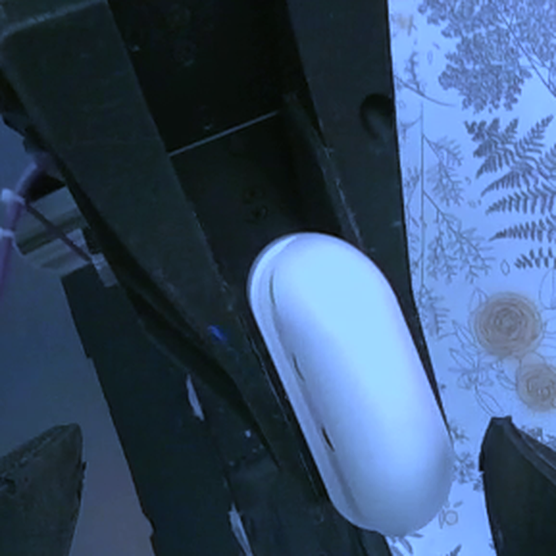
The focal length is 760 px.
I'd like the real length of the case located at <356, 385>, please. 67 millimetres.
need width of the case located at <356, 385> 29 millimetres.
